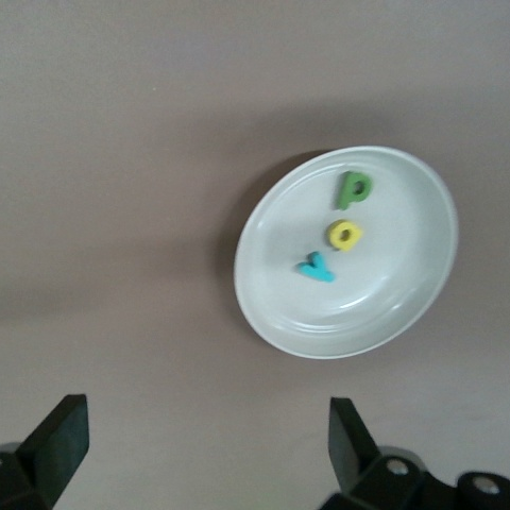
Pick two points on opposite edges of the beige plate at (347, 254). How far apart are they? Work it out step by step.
Real span ≈ 19.9 cm
Opposite edges: (261, 336), (430, 168)
Span in the image = √((430 − 261)² + (336 − 168)²) = 238 px
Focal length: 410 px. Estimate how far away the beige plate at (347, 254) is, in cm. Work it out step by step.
Distance = focal length × real span ÷ span in the image = 410 × 19.9 ÷ 238 = 34.3 cm
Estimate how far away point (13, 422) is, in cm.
39.0
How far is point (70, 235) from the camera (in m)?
0.326
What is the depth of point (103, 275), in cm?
34.5
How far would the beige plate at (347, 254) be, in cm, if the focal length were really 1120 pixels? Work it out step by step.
Distance = focal length × real span ÷ span in the image = 1120 × 19.9 ÷ 238 = 93.6 cm
